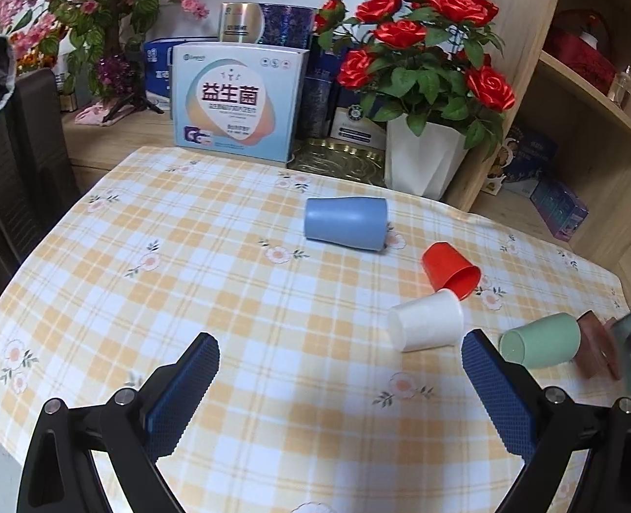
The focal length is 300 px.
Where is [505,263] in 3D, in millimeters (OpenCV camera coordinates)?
(333, 15, 454)

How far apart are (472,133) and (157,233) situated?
0.47 meters

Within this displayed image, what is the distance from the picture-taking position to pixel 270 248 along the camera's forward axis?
39.1cm

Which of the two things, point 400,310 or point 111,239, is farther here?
point 111,239

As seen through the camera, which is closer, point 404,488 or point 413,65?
point 404,488

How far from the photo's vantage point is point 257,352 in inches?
11.30

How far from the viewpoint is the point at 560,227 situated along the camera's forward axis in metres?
0.59

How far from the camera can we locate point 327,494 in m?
0.20

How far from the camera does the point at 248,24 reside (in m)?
0.50

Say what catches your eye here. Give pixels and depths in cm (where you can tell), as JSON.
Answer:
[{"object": "checked tablecloth", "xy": [243, 313], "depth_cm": 31.6}, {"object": "dark chair", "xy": [4, 157]}]

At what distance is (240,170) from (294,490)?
0.49 metres

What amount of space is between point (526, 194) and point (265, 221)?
2.569 feet

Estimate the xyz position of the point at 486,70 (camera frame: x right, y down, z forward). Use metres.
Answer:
(0.233, -0.259, 0.308)

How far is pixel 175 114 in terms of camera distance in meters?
0.55

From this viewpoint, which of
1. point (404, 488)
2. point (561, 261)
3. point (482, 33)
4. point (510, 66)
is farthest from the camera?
point (561, 261)

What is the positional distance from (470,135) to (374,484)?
0.44m

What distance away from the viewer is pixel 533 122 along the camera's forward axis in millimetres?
637

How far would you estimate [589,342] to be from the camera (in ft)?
0.95
